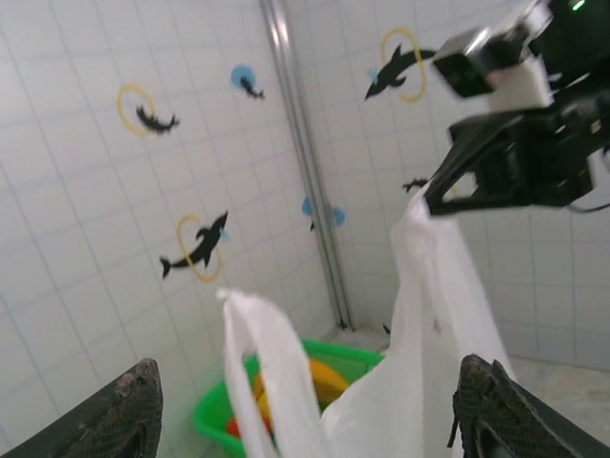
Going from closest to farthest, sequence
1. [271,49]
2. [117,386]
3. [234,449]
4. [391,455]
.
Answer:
[117,386]
[391,455]
[234,449]
[271,49]

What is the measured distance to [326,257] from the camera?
1044mm

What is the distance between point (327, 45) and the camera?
879mm

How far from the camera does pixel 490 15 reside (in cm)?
69.5

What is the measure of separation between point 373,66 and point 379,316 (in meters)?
0.577

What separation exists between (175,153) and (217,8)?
0.988 feet

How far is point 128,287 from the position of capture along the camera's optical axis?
0.658 metres

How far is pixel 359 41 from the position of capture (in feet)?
2.747

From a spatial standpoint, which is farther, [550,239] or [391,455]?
[550,239]

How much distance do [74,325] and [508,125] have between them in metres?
0.591

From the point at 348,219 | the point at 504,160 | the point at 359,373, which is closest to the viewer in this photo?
the point at 504,160

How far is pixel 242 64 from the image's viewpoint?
0.850 meters

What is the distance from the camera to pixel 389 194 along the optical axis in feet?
3.012

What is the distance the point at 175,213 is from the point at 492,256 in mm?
604

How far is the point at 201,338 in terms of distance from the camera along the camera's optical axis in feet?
2.508

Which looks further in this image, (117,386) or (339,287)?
(339,287)

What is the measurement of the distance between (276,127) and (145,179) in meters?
0.339

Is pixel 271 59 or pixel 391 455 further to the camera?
pixel 271 59

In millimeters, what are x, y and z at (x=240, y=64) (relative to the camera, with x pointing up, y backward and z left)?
(326, -845, 128)

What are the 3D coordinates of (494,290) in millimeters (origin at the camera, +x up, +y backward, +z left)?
(-124, -854, -382)

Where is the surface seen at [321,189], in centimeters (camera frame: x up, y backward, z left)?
(9.3, -100.3, -3.9)

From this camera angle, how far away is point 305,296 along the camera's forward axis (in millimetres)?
1001

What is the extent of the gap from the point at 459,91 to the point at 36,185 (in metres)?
0.530
